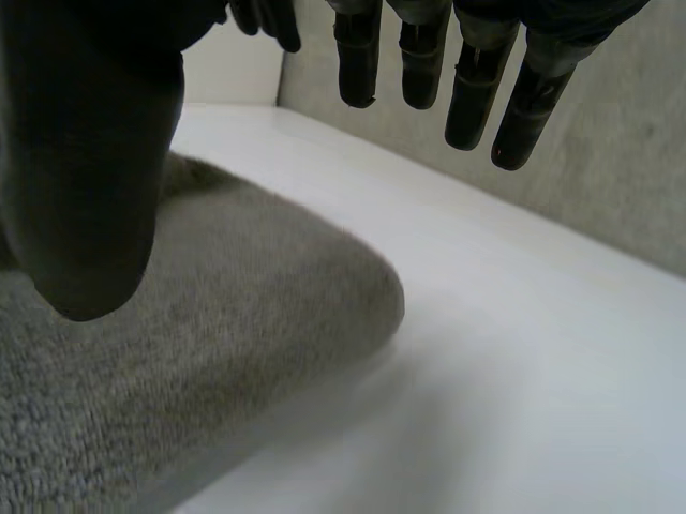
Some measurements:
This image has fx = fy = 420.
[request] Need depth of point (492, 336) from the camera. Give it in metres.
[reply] approximately 0.340 m
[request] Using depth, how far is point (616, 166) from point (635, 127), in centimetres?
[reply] approximately 5.0 cm
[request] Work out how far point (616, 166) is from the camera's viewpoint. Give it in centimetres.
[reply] approximately 54.6 cm
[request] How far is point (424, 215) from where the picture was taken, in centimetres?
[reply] approximately 53.9 cm
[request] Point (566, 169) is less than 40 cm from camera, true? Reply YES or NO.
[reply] NO
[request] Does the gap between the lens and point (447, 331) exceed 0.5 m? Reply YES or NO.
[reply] NO
